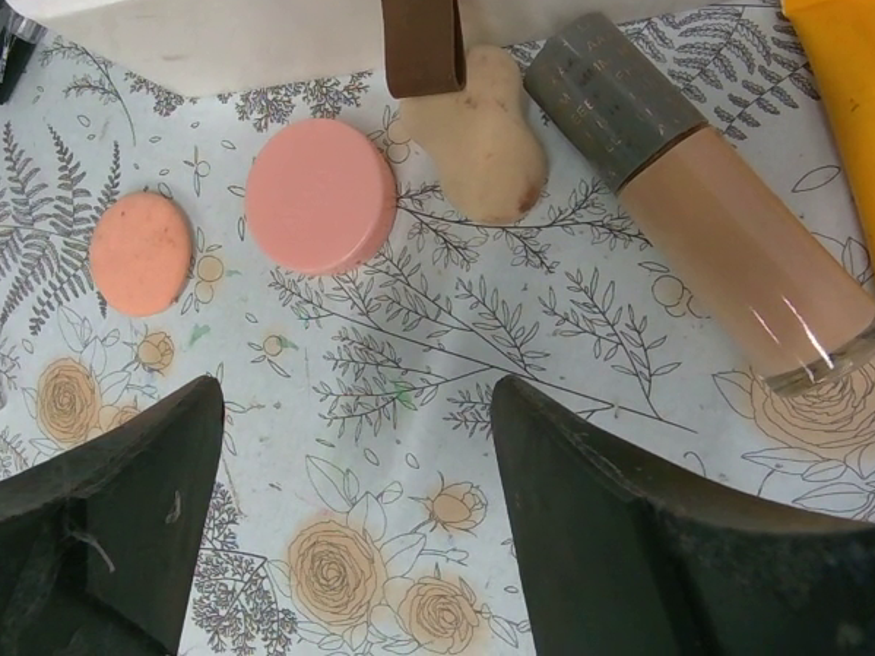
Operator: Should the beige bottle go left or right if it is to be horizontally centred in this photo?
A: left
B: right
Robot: A
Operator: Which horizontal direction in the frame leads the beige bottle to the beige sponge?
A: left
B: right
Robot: A
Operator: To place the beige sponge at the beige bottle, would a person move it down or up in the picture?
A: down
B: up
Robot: A
